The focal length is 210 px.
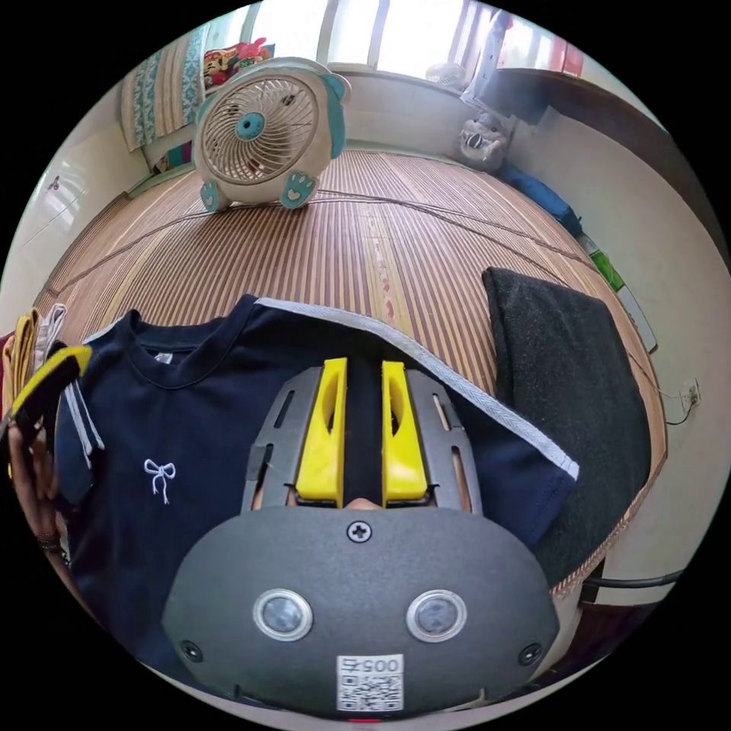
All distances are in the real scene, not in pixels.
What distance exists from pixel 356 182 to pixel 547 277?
499mm

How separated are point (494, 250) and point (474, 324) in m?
0.229

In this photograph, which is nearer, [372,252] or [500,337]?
[500,337]

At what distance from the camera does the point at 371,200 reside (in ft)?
1.197

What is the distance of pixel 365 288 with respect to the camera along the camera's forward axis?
0.248m

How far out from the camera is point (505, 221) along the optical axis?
0.436 metres

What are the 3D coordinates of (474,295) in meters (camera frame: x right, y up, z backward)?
(0.148, 0.103, -0.261)

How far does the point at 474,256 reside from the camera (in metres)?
0.307

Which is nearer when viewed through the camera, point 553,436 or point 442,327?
point 553,436

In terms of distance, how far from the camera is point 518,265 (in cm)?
32.3

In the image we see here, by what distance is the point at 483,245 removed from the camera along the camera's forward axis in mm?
330

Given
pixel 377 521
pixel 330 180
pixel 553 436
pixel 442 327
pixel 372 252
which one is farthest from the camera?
pixel 330 180

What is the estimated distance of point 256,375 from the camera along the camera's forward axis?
0.164 metres

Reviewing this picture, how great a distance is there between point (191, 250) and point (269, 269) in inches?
7.28

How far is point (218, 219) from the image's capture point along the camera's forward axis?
302 mm

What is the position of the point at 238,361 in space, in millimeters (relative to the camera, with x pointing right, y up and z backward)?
(-111, 7, -165)

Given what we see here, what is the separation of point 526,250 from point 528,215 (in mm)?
421

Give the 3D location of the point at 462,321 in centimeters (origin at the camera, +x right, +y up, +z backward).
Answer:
(11.5, 5.8, -23.8)

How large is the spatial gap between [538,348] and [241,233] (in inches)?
17.97

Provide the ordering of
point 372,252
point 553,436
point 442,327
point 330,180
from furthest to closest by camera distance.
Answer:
point 330,180, point 372,252, point 442,327, point 553,436

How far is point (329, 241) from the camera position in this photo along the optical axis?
28.5 centimetres

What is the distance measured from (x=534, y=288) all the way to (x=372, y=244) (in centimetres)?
23.3

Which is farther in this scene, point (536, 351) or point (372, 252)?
point (372, 252)
